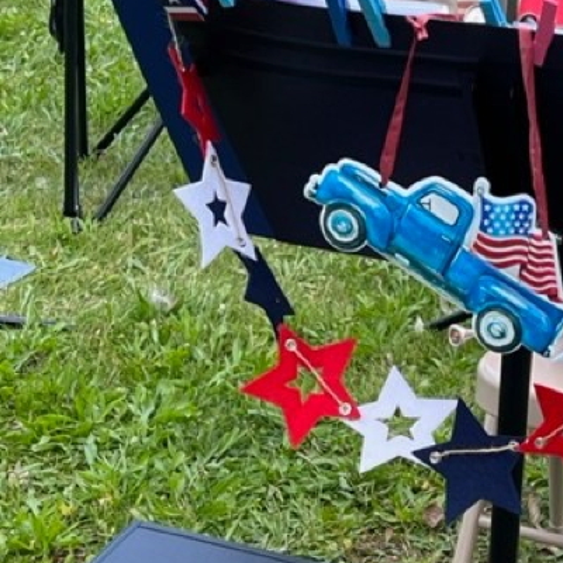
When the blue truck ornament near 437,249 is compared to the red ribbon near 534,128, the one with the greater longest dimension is the blue truck ornament.
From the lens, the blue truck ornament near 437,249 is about 1.4 m away.
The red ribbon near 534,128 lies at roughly 1.4 m from the camera.
